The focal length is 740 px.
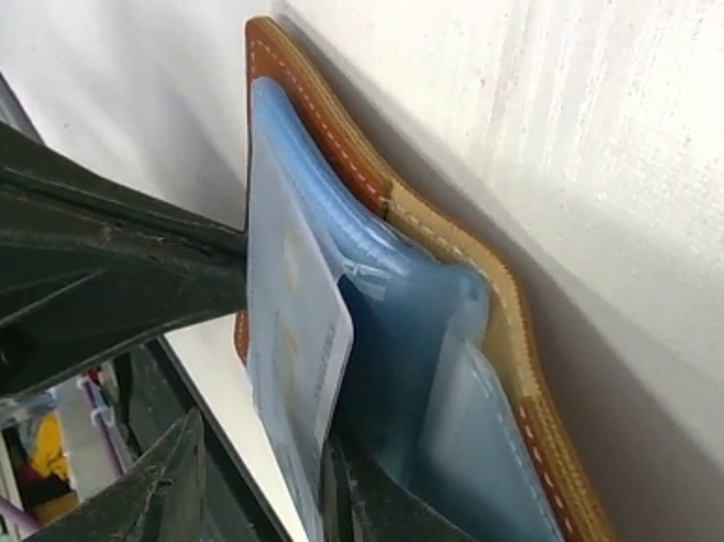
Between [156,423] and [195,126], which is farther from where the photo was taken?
[156,423]

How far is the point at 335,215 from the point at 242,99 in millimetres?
66

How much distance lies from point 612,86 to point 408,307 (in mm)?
45

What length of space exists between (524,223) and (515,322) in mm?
14

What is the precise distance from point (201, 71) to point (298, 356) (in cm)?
9.3

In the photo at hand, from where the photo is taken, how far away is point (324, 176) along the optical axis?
0.129m

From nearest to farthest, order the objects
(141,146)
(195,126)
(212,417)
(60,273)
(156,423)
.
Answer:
(60,273), (195,126), (141,146), (212,417), (156,423)

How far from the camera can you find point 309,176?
13.0 centimetres

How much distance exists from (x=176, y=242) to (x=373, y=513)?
0.096m

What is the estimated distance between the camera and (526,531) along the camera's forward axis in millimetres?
103

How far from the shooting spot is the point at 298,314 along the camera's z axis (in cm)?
13.8

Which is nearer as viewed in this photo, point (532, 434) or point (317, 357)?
point (532, 434)

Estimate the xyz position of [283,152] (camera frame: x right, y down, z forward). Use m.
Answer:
(-0.014, -0.021, 0.134)

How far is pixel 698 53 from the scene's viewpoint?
80mm

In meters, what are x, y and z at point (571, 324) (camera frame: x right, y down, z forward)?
(0.028, 0.007, 0.102)

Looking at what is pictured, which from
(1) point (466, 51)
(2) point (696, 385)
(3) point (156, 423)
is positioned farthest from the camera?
(3) point (156, 423)

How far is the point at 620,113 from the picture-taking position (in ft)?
0.292

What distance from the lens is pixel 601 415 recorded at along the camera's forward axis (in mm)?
101

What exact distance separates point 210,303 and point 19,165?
5.3cm

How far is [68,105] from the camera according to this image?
0.355 meters

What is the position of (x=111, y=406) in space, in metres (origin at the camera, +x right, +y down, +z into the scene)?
(-0.163, 0.088, 0.461)

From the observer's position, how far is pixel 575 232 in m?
0.099
